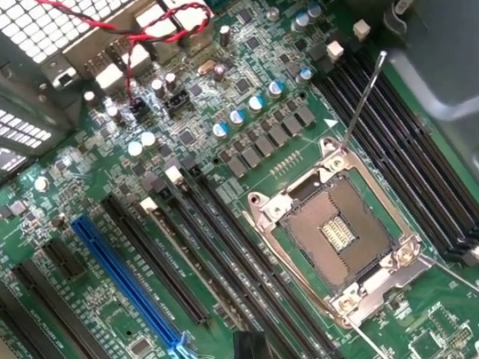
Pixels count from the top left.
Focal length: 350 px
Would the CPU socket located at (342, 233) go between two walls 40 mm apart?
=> No.
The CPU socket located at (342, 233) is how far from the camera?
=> 21.6 cm.
